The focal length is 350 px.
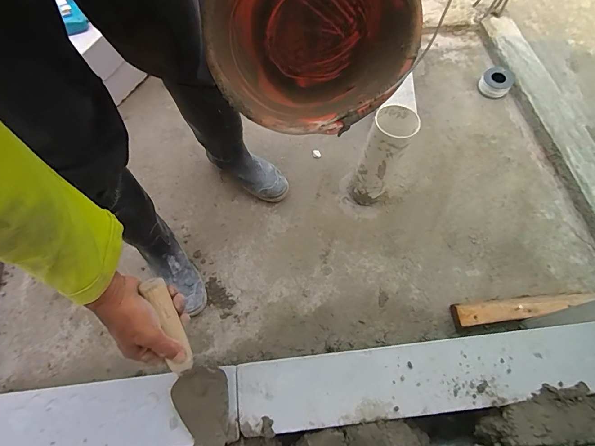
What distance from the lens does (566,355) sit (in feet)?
1.802

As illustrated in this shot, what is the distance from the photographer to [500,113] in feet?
3.571

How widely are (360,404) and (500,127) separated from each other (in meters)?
0.899

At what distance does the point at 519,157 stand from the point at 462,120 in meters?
0.186

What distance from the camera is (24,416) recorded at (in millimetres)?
503

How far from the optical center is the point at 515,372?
542 mm

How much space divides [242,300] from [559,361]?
0.587m

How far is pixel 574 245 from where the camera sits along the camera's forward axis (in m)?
0.898

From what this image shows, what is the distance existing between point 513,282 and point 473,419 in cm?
35.7

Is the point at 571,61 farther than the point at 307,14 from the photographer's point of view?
Yes

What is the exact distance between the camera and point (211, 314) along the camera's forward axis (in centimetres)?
79.6

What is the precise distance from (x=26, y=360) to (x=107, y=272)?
576 millimetres

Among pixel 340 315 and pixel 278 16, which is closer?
pixel 278 16

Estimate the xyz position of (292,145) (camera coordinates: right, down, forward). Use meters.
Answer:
(-0.017, -0.221, 1.015)

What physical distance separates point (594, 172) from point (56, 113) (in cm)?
119.6

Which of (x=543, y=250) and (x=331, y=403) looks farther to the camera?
(x=543, y=250)

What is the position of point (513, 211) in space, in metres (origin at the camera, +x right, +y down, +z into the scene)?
(0.560, -0.028, 0.935)

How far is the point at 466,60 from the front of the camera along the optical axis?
1172mm

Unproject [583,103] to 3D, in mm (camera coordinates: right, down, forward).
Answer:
(850, -355, 1077)

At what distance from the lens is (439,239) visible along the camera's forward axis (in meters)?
0.893

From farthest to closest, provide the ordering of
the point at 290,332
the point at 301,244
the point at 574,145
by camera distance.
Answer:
the point at 574,145
the point at 301,244
the point at 290,332

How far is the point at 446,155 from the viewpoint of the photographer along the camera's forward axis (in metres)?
1.022

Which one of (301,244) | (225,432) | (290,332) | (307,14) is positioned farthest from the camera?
(301,244)
